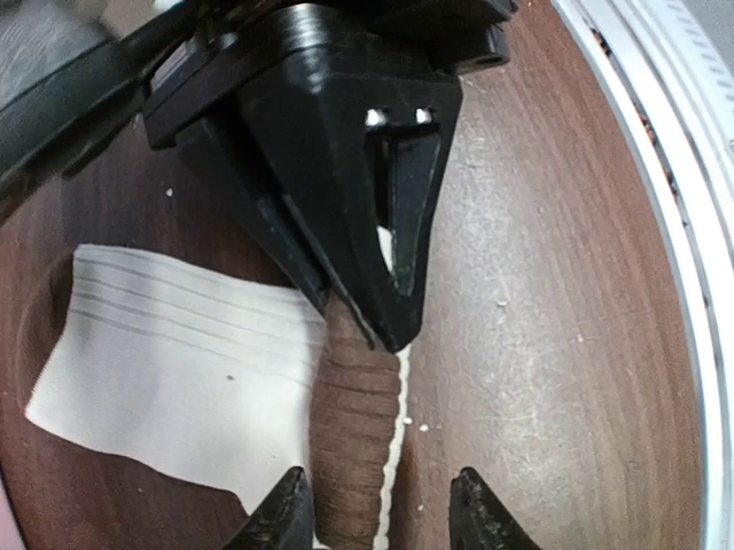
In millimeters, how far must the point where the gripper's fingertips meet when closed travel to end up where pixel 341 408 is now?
24

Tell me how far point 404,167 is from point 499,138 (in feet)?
0.20

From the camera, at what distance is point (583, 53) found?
154 millimetres

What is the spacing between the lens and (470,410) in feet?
0.40

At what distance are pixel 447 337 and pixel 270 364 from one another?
2.36 inches

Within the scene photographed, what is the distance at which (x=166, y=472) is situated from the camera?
0.380 ft

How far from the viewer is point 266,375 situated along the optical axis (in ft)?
0.40

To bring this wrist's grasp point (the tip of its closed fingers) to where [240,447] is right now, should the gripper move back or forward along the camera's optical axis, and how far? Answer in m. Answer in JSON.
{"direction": "forward", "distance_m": 0.025}

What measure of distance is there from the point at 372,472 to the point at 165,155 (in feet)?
0.47

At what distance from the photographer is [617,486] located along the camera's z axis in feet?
0.38

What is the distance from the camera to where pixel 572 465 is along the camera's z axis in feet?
0.39

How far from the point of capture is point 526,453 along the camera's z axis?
11.9cm

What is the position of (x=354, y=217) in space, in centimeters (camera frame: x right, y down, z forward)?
(-0.5, -1.5, 8.0)

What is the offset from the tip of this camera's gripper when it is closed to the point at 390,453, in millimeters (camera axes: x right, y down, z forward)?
(3, -5, 12)

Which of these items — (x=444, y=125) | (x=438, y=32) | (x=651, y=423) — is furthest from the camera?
(x=651, y=423)

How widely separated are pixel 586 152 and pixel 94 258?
0.695ft

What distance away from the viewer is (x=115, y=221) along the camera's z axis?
0.13m

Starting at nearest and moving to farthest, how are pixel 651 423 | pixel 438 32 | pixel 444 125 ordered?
pixel 438 32
pixel 444 125
pixel 651 423

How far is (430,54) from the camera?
0.09 metres

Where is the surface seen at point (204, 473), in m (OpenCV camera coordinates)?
(-0.061, 0.066, 0.116)

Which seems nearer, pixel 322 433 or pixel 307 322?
pixel 322 433

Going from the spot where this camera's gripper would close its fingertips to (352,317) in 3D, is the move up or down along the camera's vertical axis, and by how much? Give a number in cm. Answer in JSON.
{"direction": "up", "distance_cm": 4.4}

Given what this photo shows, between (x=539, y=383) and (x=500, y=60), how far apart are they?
0.10 meters

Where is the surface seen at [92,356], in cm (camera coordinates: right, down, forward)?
(-11.3, 2.8, 12.3)

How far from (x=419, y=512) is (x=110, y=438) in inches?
4.67

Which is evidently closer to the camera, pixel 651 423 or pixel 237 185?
pixel 237 185

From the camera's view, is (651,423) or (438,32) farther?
(651,423)
